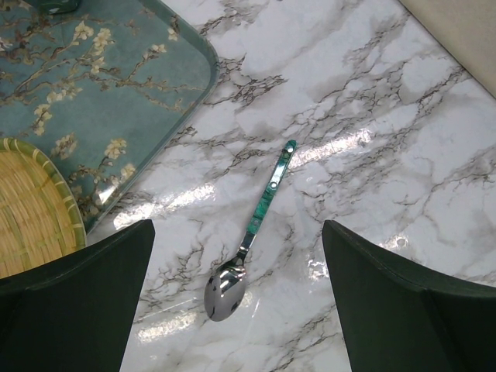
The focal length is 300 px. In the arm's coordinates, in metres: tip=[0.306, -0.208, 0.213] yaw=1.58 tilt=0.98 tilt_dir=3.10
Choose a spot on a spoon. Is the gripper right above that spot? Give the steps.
Spoon: pixel (226, 286)
Where the gripper would land: (232, 224)
Gap right in the image ≈ -0.007 m
Gap up in the image ≈ -0.064 m
Image right, in the arm's axes = (cos(yaw), sin(yaw)) = (cos(1.58), sin(1.58)) = (-0.009, 1.000)
Image up, in the arm's axes = (-sin(yaw), cos(yaw)) = (-1.000, -0.009)
Move = gap right × image right + gap up × image up = -0.007 × (-0.009, 1.000) + (-0.064) × (-1.000, -0.009) = (0.064, -0.006) m
Goal = tip + move = (0.306, -0.208) + (0.064, -0.006) = (0.370, -0.214) m
Distance to move = √(0.064² + (-0.006)²) = 0.064 m
Lined up (within 0.02 m)? 0.064 ≥ 0.02, so no
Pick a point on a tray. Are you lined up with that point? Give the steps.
Tray: pixel (102, 80)
Where the gripper would land: (232, 224)
Gap right in the image ≈ -0.147 m
Gap up in the image ≈ 0.161 m
Image right, in the arm's axes = (cos(yaw), sin(yaw)) = (cos(1.58), sin(1.58)) = (-0.009, 1.000)
Image up, in the arm's axes = (-sin(yaw), cos(yaw)) = (-1.000, -0.009)
Move = gap right × image right + gap up × image up = -0.147 × (-0.009, 1.000) + 0.161 × (-1.000, -0.009) = (-0.160, -0.148) m
Goal = tip + move = (0.306, -0.208) + (-0.160, -0.148) = (0.146, -0.356) m
Distance to move = √((-0.160)² + (-0.148)²) = 0.218 m
Lined up (within 0.02 m)? 0.218 ≥ 0.02, so no
